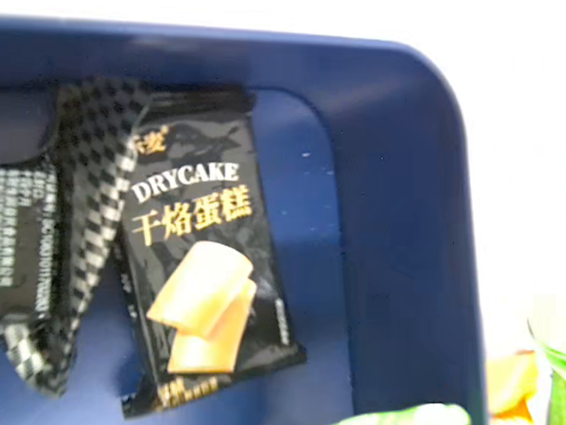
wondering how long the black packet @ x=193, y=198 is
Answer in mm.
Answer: 70 mm
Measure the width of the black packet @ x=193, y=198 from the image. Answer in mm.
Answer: 39 mm
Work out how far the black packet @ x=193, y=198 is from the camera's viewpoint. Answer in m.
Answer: 0.122 m
